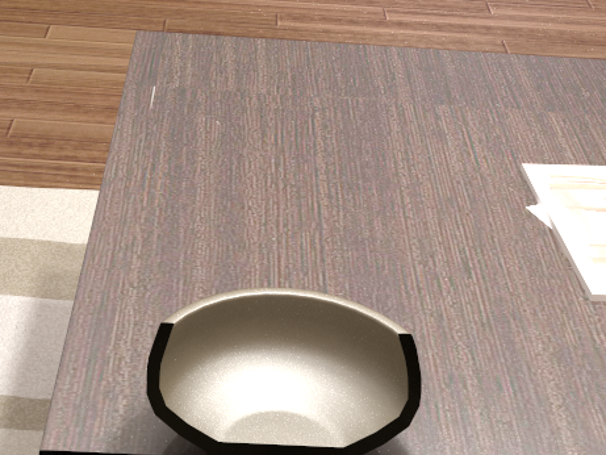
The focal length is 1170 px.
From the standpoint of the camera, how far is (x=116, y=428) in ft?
2.87

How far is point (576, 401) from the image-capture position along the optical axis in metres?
0.96

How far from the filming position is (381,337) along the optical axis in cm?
89

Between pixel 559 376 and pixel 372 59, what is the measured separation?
62cm

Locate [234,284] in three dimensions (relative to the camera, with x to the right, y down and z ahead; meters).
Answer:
(-0.06, 0.05, 1.05)

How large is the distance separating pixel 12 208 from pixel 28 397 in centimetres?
54

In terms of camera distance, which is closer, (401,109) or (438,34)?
(401,109)

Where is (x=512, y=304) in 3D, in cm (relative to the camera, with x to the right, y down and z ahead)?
(19, 7, 107)

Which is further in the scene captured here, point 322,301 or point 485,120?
point 485,120

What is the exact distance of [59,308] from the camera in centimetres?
190

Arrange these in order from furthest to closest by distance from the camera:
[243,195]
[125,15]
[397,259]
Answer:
[125,15], [243,195], [397,259]

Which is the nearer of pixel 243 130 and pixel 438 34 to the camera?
pixel 243 130

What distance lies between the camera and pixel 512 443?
2.99 ft

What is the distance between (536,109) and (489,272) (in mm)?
370

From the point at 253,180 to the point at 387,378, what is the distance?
0.37 m

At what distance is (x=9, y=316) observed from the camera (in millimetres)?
1870

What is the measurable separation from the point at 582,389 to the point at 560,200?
298 mm

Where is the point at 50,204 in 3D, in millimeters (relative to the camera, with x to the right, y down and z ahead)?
(-477, -44, 2173)

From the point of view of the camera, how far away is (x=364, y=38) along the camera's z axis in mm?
2992

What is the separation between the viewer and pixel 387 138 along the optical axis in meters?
1.32

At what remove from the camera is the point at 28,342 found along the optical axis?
5.97 feet

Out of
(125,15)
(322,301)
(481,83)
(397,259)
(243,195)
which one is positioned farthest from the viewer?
(125,15)

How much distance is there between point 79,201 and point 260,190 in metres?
1.06
